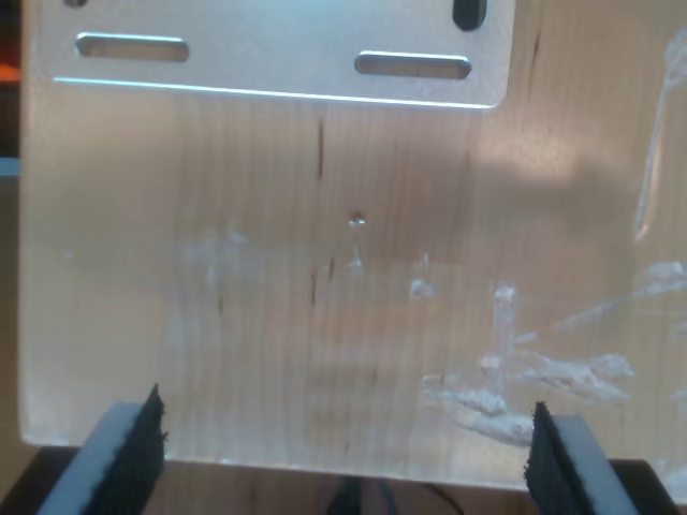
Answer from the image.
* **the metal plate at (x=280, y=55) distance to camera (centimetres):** 18
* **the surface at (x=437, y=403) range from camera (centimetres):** 20
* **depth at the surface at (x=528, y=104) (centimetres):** 18
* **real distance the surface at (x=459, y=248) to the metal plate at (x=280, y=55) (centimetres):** 7
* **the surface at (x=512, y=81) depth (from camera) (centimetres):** 18
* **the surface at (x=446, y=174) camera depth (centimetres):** 19
